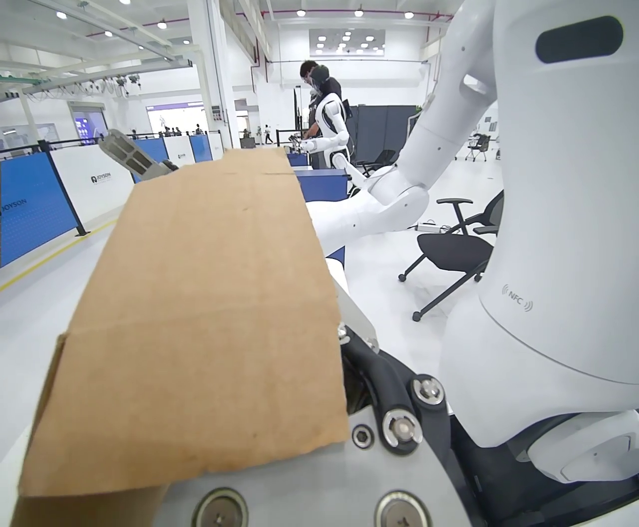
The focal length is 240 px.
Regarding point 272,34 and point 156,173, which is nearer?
point 156,173

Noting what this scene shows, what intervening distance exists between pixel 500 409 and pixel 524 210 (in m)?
0.23

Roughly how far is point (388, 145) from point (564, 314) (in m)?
6.32

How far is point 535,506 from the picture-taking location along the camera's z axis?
0.51 meters

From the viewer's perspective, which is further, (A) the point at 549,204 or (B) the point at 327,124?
(B) the point at 327,124

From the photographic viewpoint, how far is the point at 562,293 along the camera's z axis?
20.5 centimetres

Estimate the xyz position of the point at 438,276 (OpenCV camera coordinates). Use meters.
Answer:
(1.021, 0.051, 1.904)

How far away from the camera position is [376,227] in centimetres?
46.9

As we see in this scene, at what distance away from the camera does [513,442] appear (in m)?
0.30

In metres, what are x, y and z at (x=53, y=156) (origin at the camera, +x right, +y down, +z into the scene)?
(-2.969, -1.300, 2.499)

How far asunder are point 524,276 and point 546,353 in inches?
3.14

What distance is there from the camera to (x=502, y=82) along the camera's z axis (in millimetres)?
216

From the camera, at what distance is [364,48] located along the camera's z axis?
6.10m

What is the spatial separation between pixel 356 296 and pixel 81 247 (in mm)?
3066

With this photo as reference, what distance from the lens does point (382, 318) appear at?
1525 mm

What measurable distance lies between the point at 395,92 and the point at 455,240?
689.7 cm

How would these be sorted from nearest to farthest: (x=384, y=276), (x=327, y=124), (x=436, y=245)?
(x=436, y=245) < (x=384, y=276) < (x=327, y=124)

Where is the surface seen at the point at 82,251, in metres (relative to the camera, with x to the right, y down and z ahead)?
(-2.523, -0.205, 2.500)

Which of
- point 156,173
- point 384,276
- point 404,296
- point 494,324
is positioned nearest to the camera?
point 156,173

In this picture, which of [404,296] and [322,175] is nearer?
[322,175]

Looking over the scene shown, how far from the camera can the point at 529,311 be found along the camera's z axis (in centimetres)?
23.5

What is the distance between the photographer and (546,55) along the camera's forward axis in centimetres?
16.0

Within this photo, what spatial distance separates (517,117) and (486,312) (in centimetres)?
21.4
